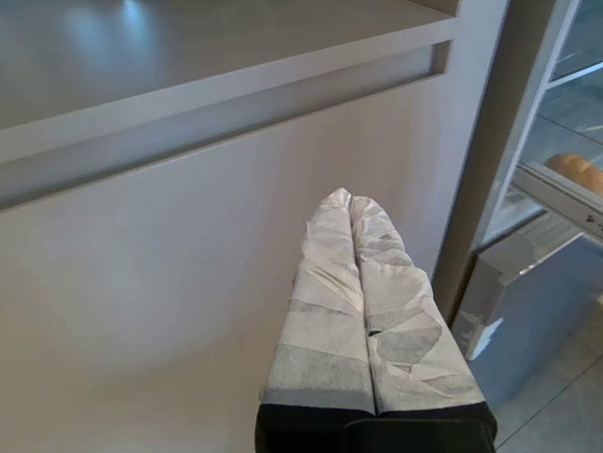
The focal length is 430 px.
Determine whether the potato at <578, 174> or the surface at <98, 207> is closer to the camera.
surface at <98, 207>
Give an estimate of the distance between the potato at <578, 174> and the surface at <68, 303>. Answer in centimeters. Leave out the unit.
60.6
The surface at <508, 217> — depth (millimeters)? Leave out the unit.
636
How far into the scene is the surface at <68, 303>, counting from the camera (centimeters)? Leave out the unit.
32.7
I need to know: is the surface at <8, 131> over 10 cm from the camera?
Yes.
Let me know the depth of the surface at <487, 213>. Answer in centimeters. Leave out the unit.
59.2
